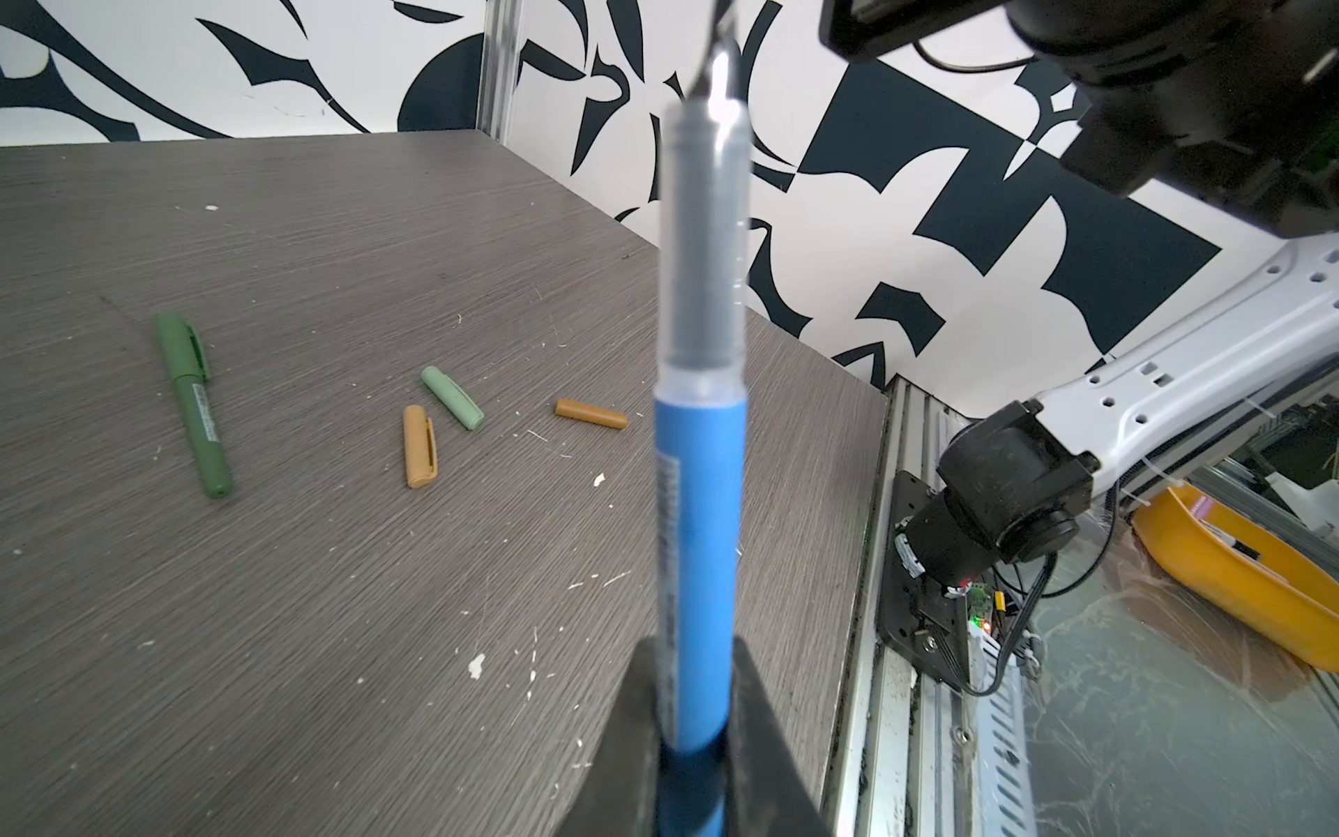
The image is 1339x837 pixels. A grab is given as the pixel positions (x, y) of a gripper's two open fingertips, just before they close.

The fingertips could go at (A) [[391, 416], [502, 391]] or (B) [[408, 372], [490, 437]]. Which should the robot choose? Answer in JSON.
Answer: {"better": "B", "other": "blocked"}

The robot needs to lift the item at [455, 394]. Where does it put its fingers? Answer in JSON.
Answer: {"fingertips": [[412, 371], [491, 435]]}

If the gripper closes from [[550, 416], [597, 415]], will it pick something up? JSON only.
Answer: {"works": false, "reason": "finger_hits_object"}

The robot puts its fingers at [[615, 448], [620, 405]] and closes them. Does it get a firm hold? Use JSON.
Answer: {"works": true}

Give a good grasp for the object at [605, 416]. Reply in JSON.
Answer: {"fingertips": [[538, 406], [640, 432]]}

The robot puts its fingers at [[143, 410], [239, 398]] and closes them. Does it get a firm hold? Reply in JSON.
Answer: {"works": true}

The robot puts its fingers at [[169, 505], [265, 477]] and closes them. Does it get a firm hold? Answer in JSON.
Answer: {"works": false, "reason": "off_balance"}

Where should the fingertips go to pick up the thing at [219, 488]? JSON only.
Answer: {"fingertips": [[148, 409], [234, 395]]}

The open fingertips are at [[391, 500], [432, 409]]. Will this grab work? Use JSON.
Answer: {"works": false, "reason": "slips"}

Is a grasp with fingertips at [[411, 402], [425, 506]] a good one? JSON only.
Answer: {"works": true}

